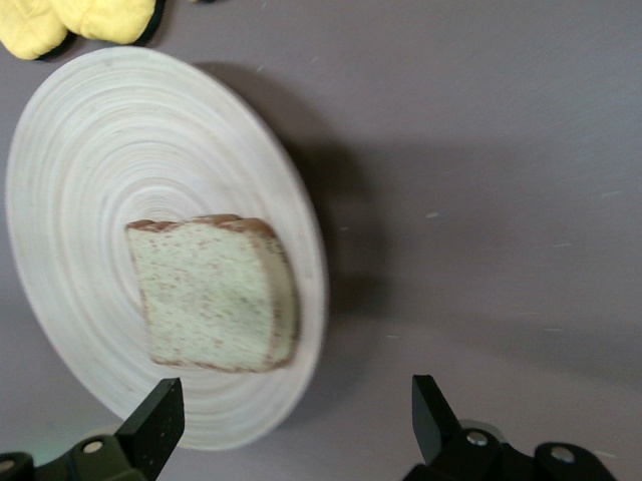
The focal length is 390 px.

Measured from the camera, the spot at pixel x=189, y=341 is 28.8 cm away.
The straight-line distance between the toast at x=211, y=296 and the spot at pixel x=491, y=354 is 18.6 cm.
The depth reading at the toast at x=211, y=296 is 26.8 cm.
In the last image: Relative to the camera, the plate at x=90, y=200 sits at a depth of 31.7 cm.
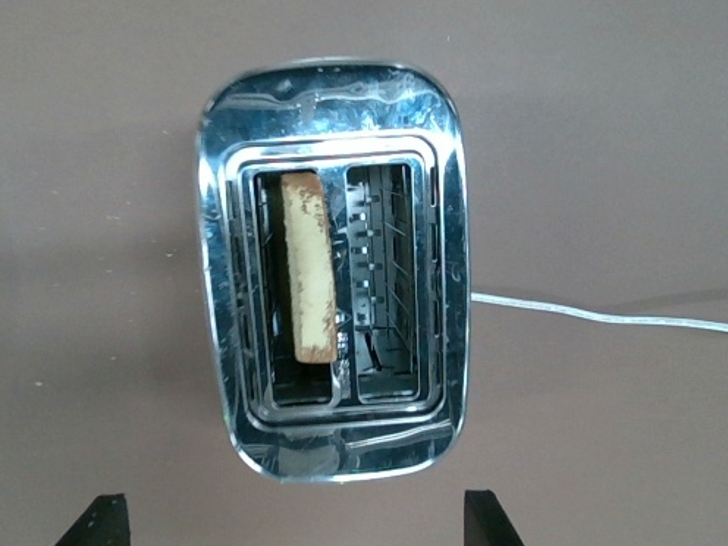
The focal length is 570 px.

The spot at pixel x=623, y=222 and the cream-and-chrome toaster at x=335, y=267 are 32.0 cm apart.
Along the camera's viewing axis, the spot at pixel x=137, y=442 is 51.7 cm out.
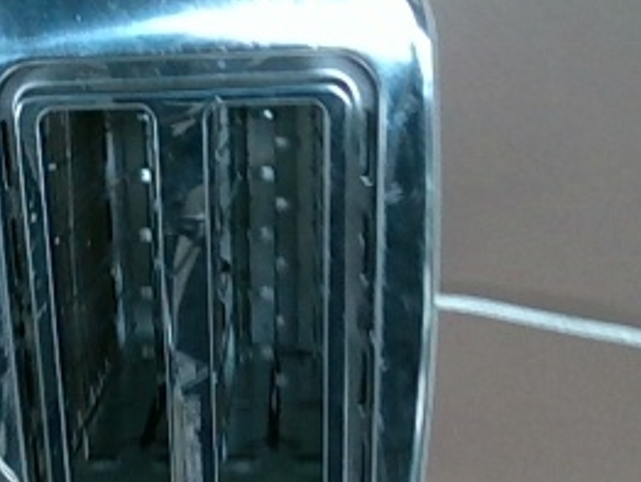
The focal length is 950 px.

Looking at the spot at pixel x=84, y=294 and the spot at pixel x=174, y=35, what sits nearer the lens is the spot at pixel x=174, y=35.
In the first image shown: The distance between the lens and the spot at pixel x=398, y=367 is 26.7 cm.
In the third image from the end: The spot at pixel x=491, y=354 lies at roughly 23.9 cm from the camera.
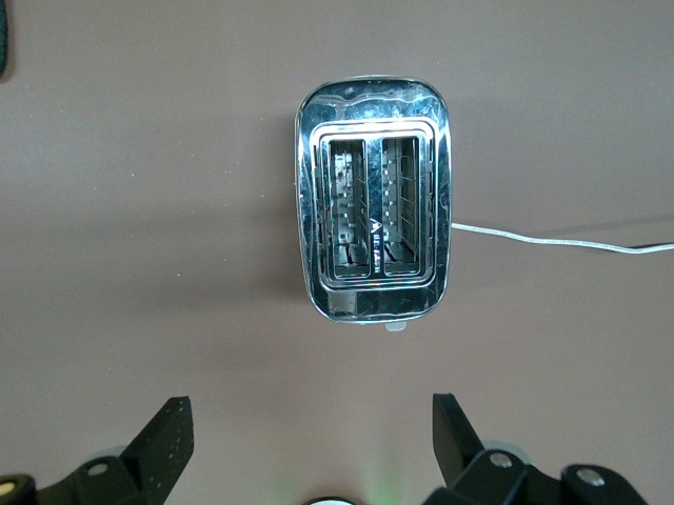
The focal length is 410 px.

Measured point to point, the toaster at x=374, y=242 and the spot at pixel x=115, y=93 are 41.2 cm apart.
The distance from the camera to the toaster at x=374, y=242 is 41.7 cm.
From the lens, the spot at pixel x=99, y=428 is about 65.9 cm away.
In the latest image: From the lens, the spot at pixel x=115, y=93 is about 54.1 cm away.
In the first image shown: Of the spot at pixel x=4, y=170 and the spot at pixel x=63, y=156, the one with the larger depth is the spot at pixel x=4, y=170.
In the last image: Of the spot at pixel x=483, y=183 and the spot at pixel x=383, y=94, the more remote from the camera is the spot at pixel x=483, y=183.
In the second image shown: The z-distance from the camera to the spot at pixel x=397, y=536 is 55.9 cm.
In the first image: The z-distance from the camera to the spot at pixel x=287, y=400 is 25.9 cm.
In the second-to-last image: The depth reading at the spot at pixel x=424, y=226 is 30.1 cm.
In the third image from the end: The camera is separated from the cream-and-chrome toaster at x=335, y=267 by 32.6 cm.
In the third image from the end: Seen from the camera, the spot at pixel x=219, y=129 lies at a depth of 30.4 cm.
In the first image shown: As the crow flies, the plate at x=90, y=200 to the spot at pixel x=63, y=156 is 3.9 cm.
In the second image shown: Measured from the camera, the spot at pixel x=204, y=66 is 46.7 cm away.
